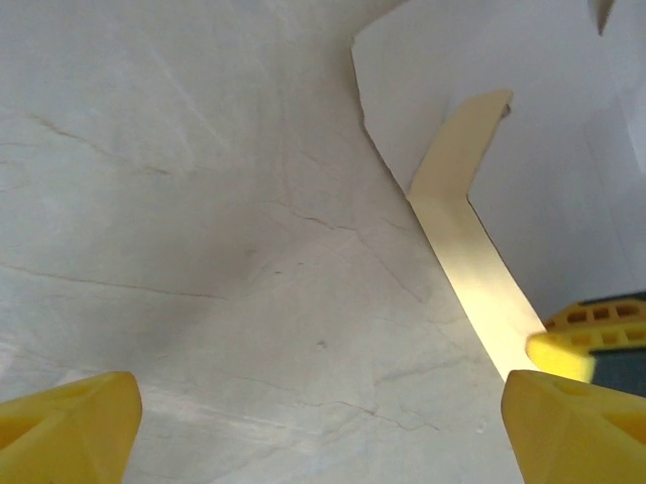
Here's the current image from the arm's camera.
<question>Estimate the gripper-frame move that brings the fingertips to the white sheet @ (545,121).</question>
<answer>It's 14.3 cm to the right, 3.3 cm up and 18.6 cm forward in the gripper's frame.</answer>
